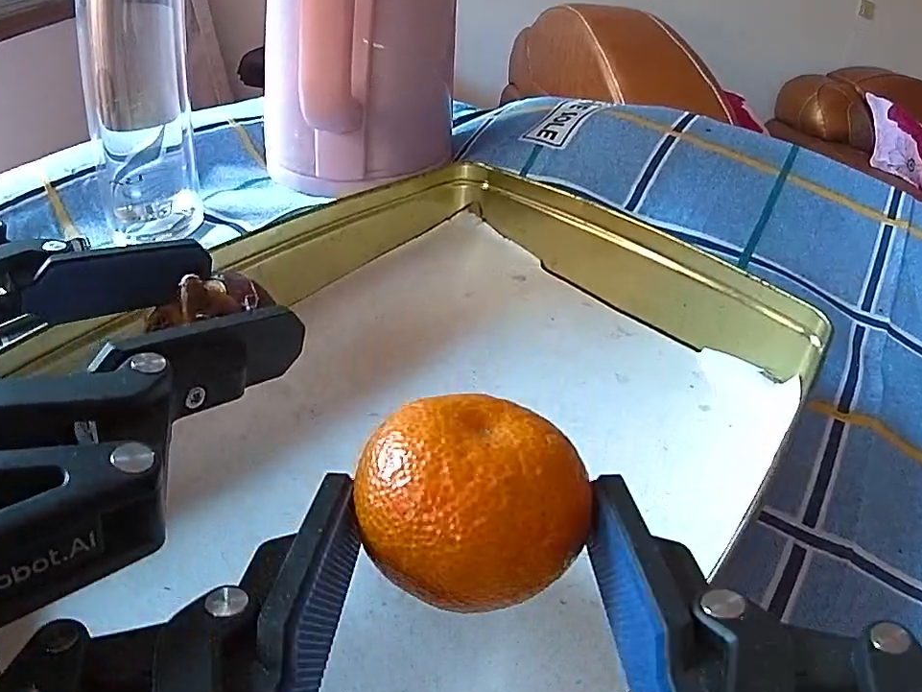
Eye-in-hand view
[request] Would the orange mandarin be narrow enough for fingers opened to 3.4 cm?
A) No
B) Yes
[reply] A)
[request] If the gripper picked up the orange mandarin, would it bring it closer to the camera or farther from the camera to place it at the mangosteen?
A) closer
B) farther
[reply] B)
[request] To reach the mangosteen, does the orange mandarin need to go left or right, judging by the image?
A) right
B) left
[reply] B)
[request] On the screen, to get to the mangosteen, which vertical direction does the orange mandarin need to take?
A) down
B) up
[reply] B)
